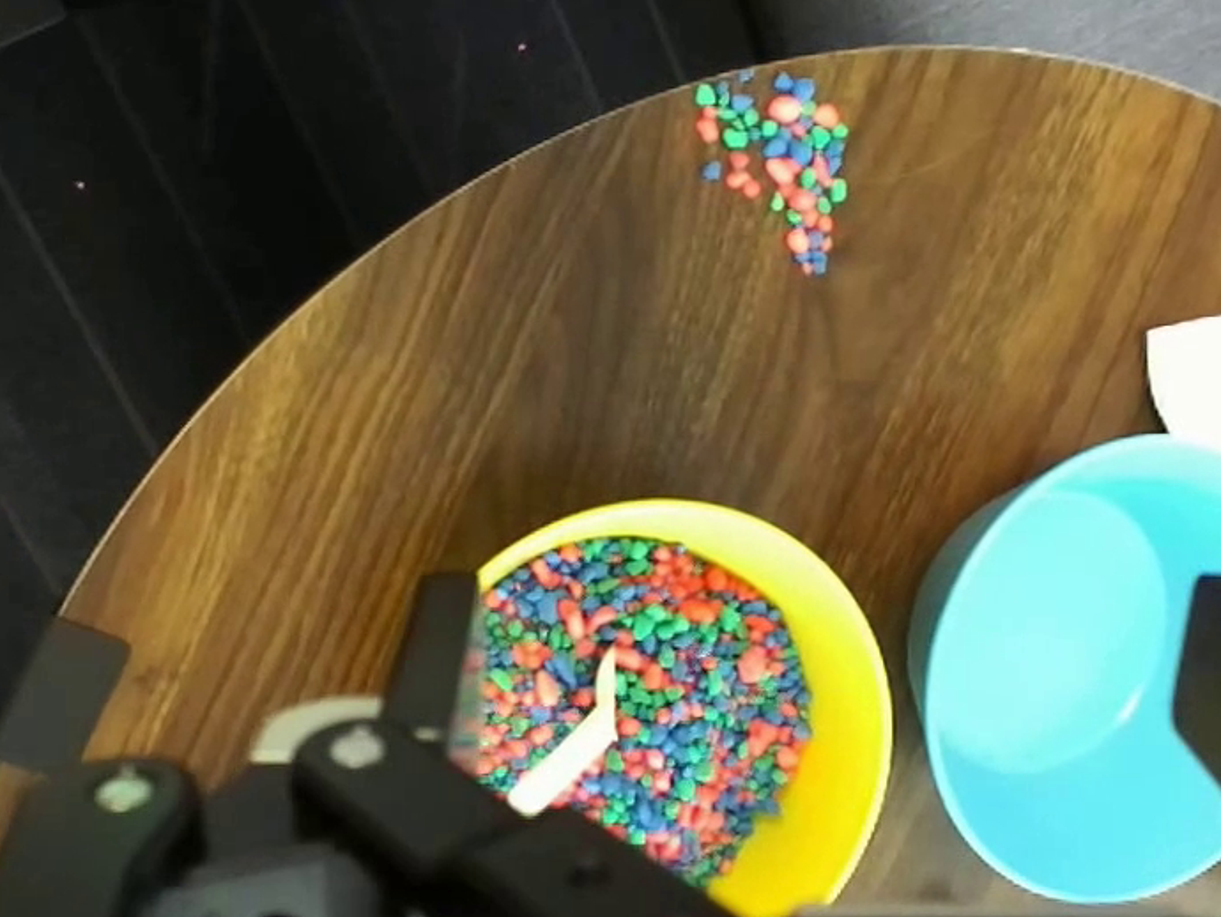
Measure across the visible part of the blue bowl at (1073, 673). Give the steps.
Physical span ≈ 17.1 cm
Edge pixels: (1010, 880), (1198, 444)
Apparent span = sqrt((1198 - 1010)^2 + (880 - 444)^2) = 475 px
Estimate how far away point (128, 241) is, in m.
1.36
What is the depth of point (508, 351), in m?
0.45
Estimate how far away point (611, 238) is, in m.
0.45
